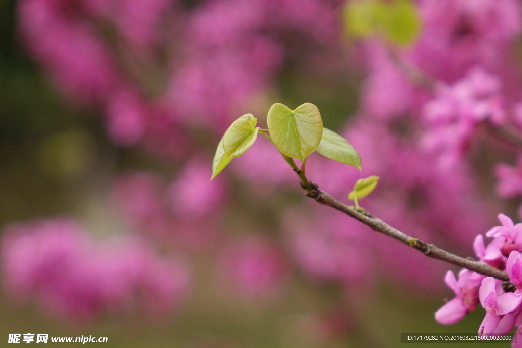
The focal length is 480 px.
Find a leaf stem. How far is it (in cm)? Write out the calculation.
Location: (299, 172)
Opposite edges: (282, 153), (311, 190)
Apparent size = sqrt((311 - 282)^2 + (190 - 153)^2) = 47 px
Physical size: about 1.6 cm
Distance from the camera = focal length * physical size / apparent size = 480 * 1.6 / 47 = 16.3 cm
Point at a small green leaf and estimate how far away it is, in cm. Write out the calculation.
Location: (295, 129)
Opposite edges: (270, 107), (317, 148)
Apparent size = sqrt((317 - 270)^2 + (148 - 107)^2) = 62 px
Physical size: about 2.1 cm
Distance from the camera = focal length * physical size / apparent size = 480 * 2.1 / 62 = 16.3 cm
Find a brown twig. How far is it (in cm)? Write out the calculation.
Location: (405, 237)
Opposite edges: (303, 187), (508, 279)
Apparent size = sqrt((508 - 303)^2 + (279 - 187)^2) = 225 px
Physical size: about 7.9 cm
Distance from the camera = focal length * physical size / apparent size = 480 * 7.9 / 225 = 16.9 cm
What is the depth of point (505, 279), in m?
0.175
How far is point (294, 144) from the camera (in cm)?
15.8
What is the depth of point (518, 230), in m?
0.175
